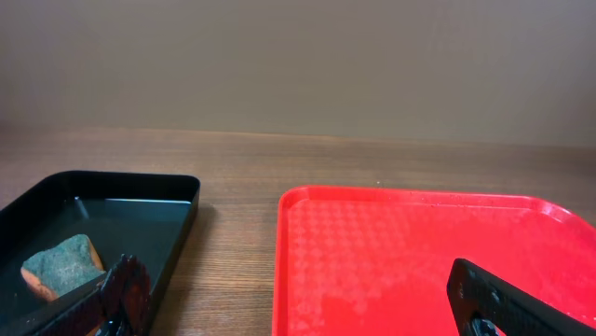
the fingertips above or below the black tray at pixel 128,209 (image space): below
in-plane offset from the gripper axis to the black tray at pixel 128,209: left by 0.211 m, down by 0.138 m
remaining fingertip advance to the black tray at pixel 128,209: 0.243 m
